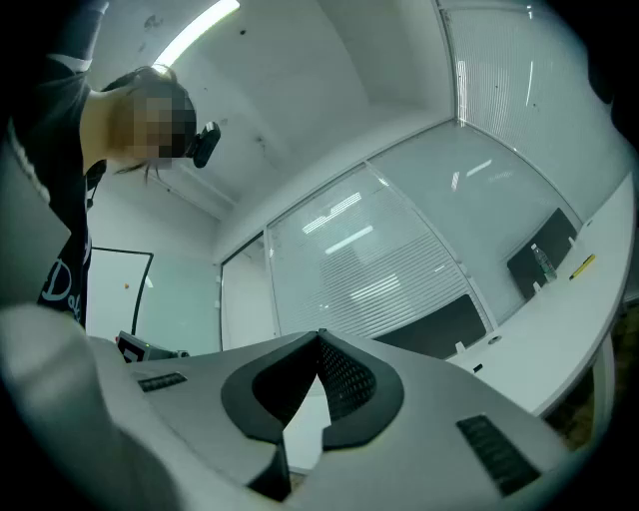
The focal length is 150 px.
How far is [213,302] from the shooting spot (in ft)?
4.910

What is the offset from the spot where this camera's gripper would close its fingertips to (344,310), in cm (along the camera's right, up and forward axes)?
(16.2, -29.3, 76.9)

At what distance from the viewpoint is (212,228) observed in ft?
6.700

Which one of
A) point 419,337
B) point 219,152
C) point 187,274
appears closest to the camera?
point 419,337

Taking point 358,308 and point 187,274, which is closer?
point 358,308

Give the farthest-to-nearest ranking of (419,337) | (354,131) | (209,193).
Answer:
(209,193), (354,131), (419,337)

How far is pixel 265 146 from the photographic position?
1.933 metres

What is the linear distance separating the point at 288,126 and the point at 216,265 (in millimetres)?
2236

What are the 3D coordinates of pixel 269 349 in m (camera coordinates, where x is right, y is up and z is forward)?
(-0.029, -0.055, 0.075)

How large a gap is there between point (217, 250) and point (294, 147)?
1942 millimetres

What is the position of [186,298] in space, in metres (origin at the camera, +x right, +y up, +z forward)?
(-1.432, -0.483, 1.272)

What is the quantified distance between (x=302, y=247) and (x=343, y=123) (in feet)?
6.592

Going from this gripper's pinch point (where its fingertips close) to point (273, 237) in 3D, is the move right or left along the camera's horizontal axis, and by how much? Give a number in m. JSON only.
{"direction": "left", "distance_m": 0.470}

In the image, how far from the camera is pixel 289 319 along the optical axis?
103.5cm

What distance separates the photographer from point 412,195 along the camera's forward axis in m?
0.927

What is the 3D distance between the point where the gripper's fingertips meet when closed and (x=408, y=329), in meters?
0.768

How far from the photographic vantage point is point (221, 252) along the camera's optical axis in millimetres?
1879

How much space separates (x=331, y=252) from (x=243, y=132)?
222.7 cm

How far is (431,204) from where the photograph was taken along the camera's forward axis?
836 mm

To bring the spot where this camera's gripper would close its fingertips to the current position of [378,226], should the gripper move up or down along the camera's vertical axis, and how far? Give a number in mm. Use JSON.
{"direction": "up", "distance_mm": 245}

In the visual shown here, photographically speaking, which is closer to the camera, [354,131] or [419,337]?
[419,337]

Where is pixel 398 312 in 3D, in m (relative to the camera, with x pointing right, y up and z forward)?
(0.425, -0.315, 0.722)

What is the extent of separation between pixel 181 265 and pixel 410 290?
2208 mm

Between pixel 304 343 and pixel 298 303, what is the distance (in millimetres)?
1023

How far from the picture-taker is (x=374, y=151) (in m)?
1.256

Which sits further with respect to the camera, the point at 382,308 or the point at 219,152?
the point at 219,152

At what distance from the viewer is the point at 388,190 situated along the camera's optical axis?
3.448ft
